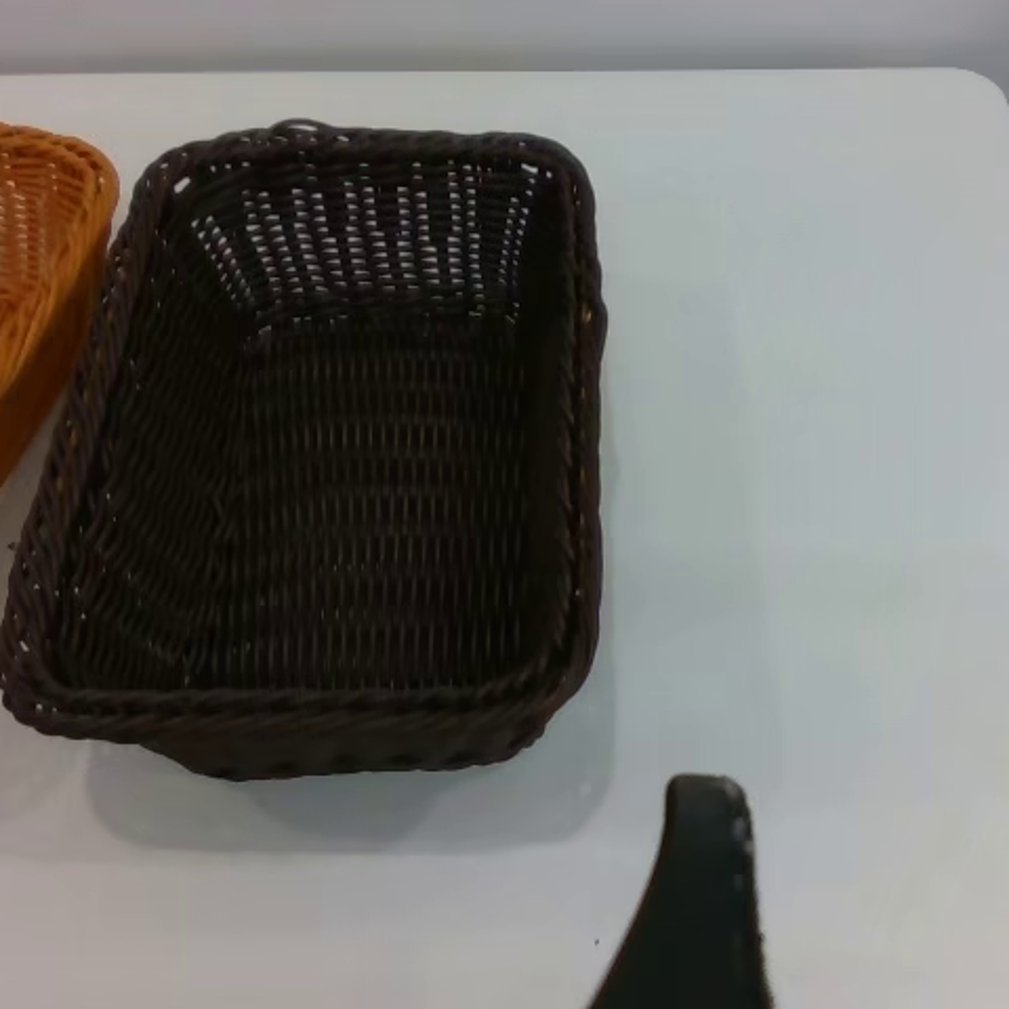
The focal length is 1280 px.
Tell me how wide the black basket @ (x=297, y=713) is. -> 20.3 cm
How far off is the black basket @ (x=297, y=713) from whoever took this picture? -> 41.7 cm
